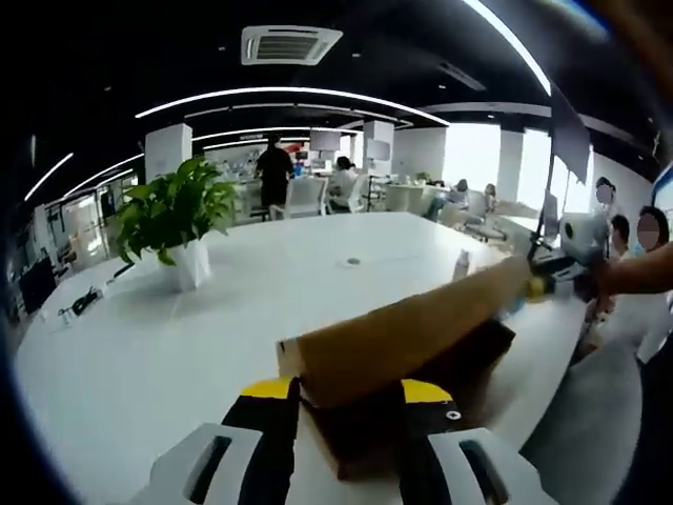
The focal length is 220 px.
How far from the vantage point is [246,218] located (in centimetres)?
288.4

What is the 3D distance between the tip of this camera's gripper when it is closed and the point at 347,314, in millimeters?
314

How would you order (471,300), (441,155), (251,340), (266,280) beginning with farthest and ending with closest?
(441,155), (266,280), (251,340), (471,300)

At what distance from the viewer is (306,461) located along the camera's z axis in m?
0.186

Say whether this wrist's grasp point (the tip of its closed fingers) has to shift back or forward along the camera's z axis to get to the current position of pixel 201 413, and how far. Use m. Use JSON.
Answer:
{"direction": "forward", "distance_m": 0.088}

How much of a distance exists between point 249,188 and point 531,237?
3074 millimetres

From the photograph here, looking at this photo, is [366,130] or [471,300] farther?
[366,130]

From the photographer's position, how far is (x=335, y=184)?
278.4 cm

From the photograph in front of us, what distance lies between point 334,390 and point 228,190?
2.080 ft

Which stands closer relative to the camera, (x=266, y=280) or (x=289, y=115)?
(x=266, y=280)

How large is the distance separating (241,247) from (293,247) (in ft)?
0.653

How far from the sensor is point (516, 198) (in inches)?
125.89

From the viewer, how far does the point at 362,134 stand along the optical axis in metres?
5.226

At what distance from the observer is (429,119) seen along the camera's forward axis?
4.149 metres

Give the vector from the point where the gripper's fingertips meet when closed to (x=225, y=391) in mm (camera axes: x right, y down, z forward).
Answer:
(-174, 115, 131)

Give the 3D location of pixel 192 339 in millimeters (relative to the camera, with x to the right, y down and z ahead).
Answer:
(-292, 118, 334)

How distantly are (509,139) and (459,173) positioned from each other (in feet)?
4.991

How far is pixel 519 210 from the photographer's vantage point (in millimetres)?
3081

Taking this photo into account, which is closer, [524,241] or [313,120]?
[524,241]

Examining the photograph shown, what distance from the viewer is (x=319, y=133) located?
2729 millimetres

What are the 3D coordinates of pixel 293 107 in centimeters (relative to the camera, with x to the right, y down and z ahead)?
(-131.2, -408.9, 414.2)

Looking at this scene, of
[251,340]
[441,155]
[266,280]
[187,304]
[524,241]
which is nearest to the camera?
[251,340]

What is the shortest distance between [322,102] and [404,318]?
551.3cm

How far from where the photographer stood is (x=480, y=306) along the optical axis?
6.23 inches

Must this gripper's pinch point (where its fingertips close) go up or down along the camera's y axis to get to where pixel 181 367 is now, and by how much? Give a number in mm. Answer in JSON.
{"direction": "down", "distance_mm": 102}

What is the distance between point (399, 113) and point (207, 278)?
5.864 meters

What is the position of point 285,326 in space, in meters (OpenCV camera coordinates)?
(-0.115, 0.092, 0.394)
